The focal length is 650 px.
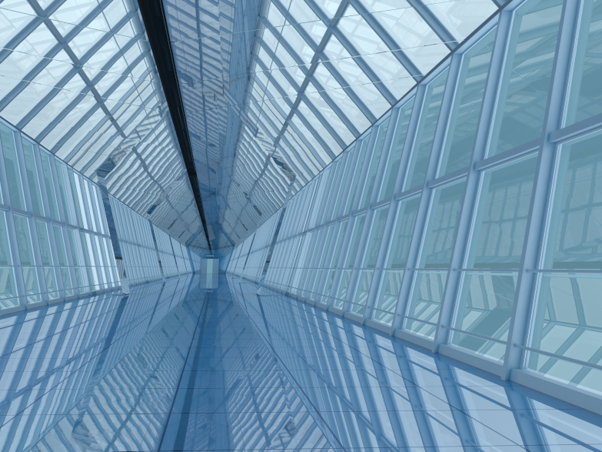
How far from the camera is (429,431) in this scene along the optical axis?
449cm

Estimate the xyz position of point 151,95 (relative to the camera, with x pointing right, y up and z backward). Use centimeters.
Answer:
(-246, 209, -1044)

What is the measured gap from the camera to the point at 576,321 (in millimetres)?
34275

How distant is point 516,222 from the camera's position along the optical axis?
104 ft

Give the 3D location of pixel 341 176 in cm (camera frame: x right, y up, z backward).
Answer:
(127, 154, -2073)

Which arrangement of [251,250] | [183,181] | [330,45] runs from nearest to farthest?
[330,45] → [183,181] → [251,250]

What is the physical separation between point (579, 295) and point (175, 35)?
3150 cm

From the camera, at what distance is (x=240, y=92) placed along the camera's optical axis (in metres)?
10.8

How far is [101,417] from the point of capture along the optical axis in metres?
4.72

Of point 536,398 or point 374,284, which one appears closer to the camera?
point 536,398

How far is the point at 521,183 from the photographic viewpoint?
33.1 meters

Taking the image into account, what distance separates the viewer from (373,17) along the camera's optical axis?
8.19m

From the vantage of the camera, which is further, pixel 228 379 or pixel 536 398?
pixel 228 379

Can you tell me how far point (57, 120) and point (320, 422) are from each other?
1211 centimetres

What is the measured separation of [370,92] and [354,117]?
7.82 ft

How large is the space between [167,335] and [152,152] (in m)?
7.54

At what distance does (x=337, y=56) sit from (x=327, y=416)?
6.21 metres

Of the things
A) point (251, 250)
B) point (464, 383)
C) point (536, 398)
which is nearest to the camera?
point (536, 398)

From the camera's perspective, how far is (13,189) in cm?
3073

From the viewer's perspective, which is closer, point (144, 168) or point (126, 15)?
point (126, 15)

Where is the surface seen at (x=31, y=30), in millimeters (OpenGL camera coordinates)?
(-3546, 2486, -8094)

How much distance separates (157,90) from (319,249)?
11.2 meters

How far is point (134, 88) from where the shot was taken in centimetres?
1018
